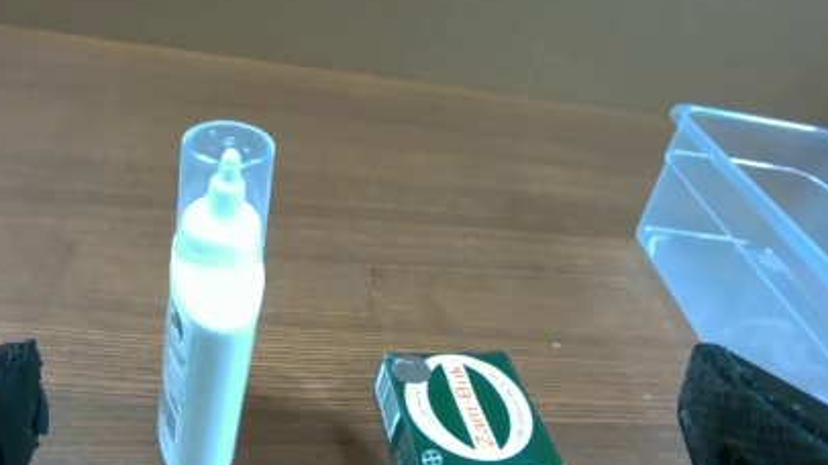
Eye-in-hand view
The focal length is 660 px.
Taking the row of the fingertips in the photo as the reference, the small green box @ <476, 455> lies below it.
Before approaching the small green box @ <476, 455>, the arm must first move 1.7 inches right and 6.1 inches down.
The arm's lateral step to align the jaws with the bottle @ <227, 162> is 1.6 inches left.
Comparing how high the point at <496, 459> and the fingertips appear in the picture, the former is lower.
